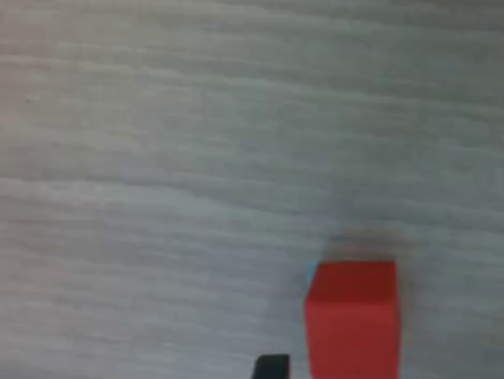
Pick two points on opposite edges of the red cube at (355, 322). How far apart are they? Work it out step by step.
Real size ≈ 2.6 cm
Endpoints: (306, 322), (399, 322)
Apparent size = 399 - 306 = 93 px
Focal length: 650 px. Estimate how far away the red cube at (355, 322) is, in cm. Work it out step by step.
Distance = focal length · real size / apparent size = 650 · 2.6 / 93 = 18.2 cm
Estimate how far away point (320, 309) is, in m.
0.181
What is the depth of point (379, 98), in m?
0.190
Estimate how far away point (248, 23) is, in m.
0.189
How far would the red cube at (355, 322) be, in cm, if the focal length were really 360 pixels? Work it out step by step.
Distance = focal length · real size / apparent size = 360 · 2.6 / 93 = 10.1 cm
